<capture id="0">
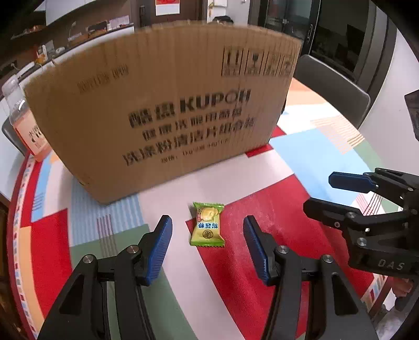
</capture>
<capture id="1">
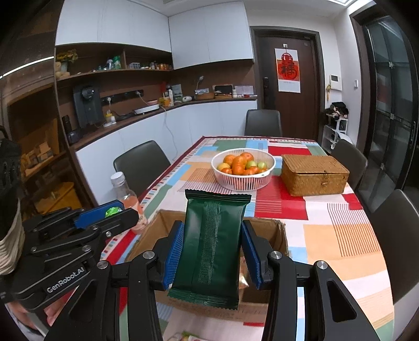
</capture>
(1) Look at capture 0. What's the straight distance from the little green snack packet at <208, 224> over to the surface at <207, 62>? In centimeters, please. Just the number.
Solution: 13.1
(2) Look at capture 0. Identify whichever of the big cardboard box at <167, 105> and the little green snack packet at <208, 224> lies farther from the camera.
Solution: little green snack packet
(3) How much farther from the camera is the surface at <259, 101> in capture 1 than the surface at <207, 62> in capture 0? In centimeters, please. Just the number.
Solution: 179.5
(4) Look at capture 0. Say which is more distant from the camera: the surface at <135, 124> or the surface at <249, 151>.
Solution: surface at <249, 151>
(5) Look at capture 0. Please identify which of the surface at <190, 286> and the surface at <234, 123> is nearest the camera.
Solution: surface at <190, 286>
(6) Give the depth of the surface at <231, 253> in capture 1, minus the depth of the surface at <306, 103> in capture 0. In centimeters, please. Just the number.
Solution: -21.9
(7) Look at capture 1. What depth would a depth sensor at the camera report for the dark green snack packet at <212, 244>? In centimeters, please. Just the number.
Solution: 11.1
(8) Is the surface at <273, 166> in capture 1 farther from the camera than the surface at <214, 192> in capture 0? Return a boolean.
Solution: True
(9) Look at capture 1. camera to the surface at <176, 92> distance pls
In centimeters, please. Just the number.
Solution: 213.7
